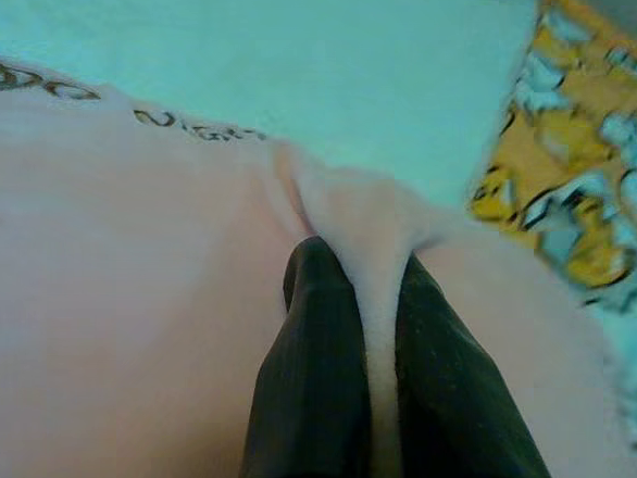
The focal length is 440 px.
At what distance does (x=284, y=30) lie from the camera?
51.4 centimetres

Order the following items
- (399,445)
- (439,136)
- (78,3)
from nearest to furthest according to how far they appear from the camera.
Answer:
(399,445) < (78,3) < (439,136)

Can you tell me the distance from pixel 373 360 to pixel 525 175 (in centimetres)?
49.4

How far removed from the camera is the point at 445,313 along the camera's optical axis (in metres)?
0.066

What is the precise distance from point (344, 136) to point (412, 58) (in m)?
0.215

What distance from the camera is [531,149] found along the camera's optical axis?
0.528m

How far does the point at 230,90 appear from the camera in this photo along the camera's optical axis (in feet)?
1.399

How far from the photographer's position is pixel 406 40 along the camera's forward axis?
604mm

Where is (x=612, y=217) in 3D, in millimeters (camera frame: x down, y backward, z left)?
(-24, -501, -336)

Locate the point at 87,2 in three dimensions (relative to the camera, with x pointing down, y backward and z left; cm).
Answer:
(-22.6, -41.9, 22.1)

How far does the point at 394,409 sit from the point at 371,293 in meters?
0.018

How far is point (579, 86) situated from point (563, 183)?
0.298m

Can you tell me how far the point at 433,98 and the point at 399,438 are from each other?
541mm

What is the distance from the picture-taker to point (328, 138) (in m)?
0.440

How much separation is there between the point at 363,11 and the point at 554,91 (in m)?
0.311

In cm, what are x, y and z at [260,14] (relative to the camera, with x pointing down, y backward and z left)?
(-26.4, -51.4, 6.9)

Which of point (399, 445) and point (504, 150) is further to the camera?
point (504, 150)

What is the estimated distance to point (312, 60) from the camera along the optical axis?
501 millimetres

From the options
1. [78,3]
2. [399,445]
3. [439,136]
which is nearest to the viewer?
[399,445]

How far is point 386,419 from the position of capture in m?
0.062

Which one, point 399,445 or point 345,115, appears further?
point 345,115

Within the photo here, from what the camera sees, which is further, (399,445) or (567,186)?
(567,186)

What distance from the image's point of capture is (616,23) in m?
0.892
